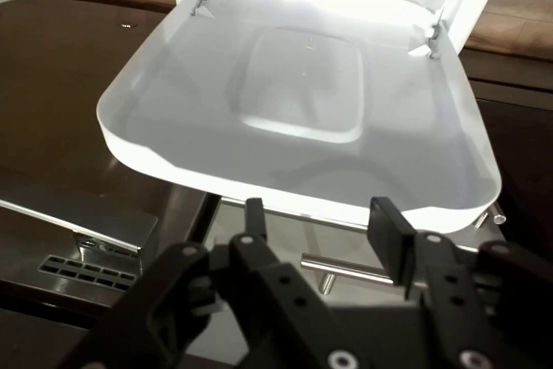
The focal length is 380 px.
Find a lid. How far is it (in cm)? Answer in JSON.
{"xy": [292, 103], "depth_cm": 30.6}
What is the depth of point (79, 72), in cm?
58.6
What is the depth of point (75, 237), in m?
0.293
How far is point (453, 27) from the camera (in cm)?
37.7
